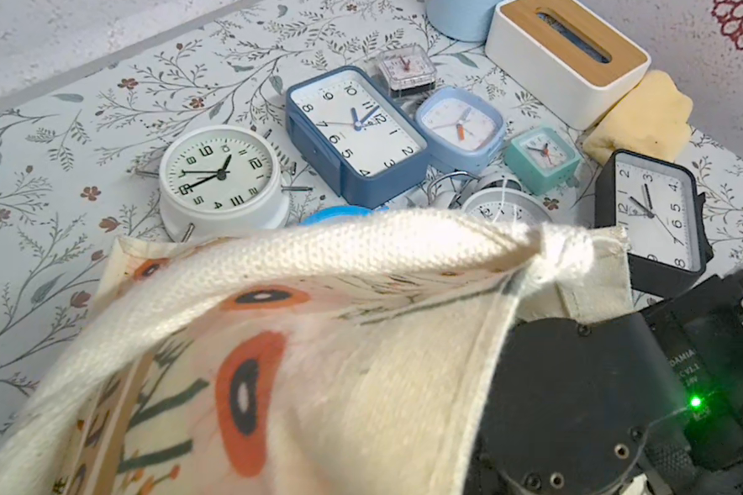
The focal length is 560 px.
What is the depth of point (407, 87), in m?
0.64
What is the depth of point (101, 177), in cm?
52.0
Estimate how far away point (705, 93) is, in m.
0.76
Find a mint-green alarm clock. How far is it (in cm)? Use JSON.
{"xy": [545, 160], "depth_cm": 61.2}
